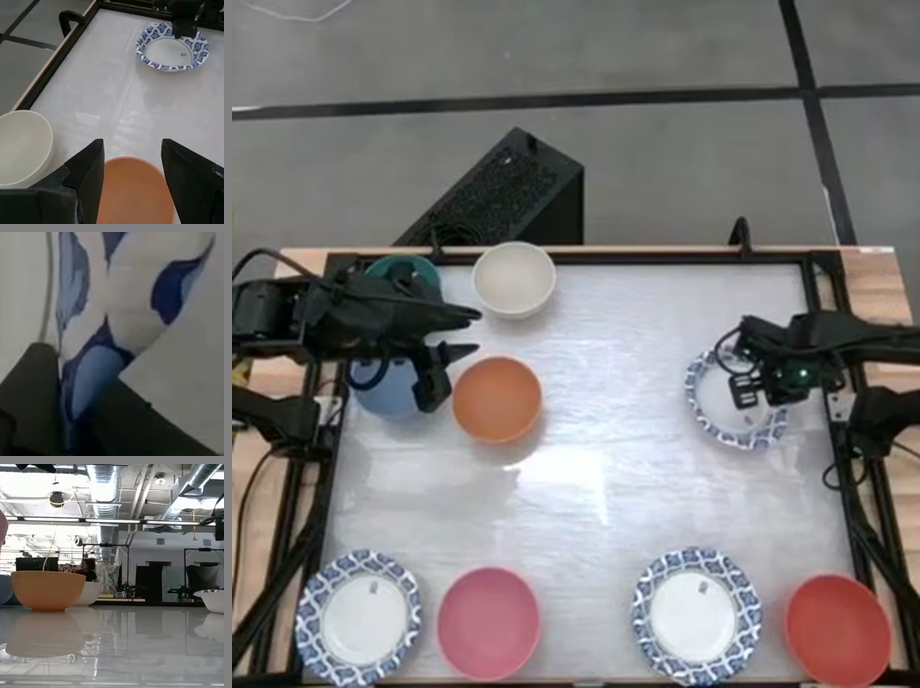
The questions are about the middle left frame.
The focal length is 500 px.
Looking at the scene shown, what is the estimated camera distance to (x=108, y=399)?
8.0cm

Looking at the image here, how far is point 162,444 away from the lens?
0.224 ft

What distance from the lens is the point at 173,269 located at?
82 millimetres

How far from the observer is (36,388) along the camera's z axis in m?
0.082

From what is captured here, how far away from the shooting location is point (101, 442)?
0.226 feet

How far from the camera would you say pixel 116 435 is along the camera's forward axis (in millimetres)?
70

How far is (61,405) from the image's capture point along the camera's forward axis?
0.084 m
